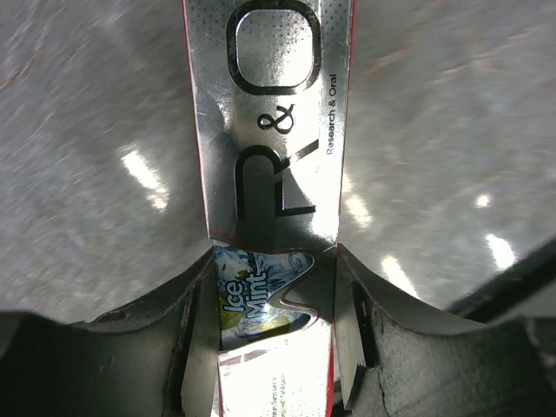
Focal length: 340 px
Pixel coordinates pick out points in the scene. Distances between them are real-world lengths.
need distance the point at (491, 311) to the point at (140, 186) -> 0.252 m
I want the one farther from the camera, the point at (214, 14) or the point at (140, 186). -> the point at (140, 186)
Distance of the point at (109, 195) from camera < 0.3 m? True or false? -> true
